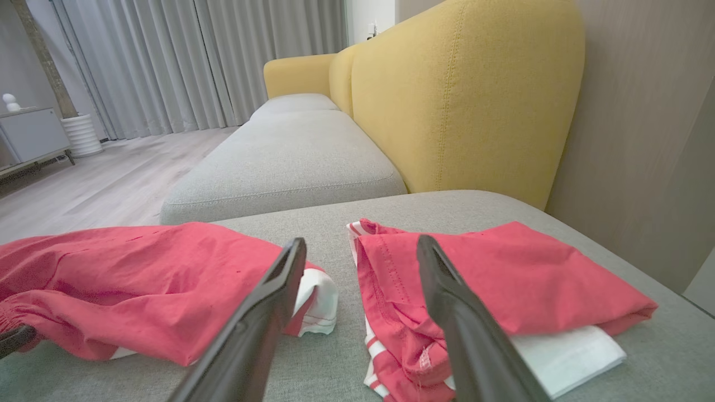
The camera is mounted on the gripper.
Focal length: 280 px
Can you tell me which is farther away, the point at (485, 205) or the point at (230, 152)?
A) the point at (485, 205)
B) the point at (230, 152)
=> B
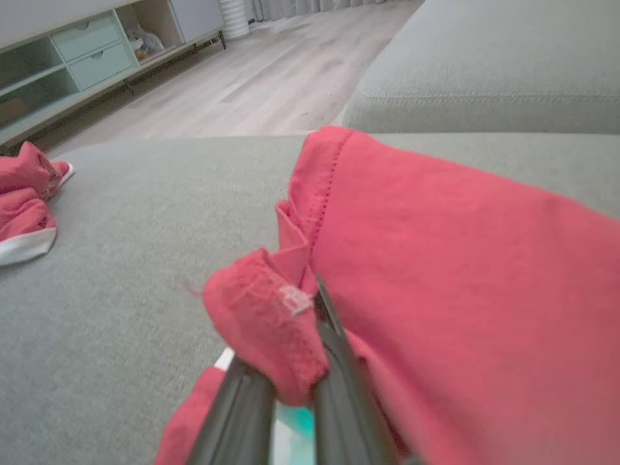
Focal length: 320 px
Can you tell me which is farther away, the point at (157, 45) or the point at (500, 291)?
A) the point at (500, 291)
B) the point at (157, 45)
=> B
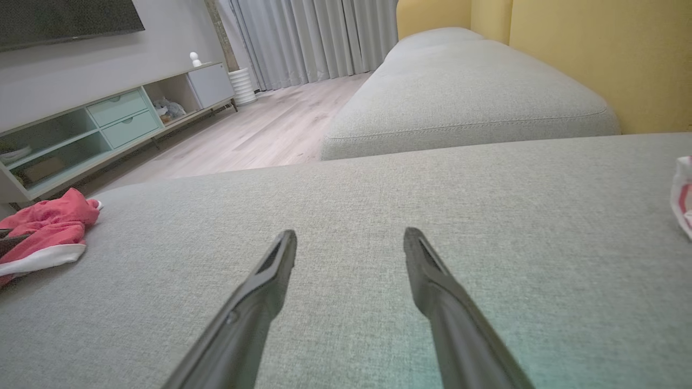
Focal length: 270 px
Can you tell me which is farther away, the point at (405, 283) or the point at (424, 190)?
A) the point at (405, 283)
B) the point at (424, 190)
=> B
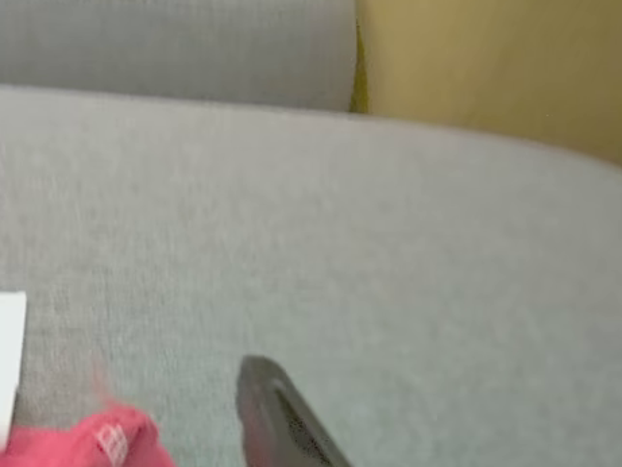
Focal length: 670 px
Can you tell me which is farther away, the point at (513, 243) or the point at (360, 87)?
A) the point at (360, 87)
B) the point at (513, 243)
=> A
